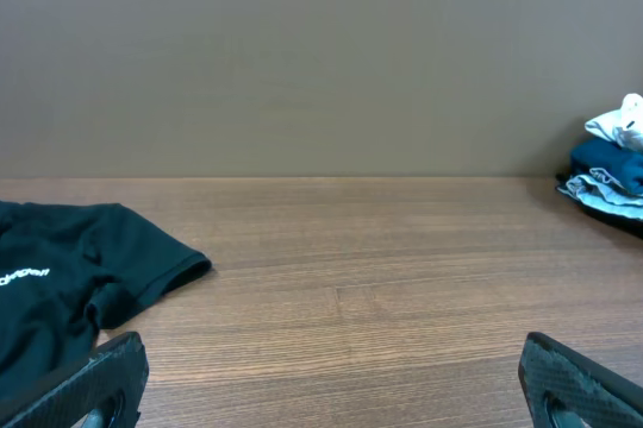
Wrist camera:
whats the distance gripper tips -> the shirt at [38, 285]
Approximately 14.3 in
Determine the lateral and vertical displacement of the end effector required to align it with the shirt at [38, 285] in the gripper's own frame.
Left: 10.5 in / down: 5.3 in
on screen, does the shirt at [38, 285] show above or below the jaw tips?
Above
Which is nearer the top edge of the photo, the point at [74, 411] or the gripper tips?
The gripper tips
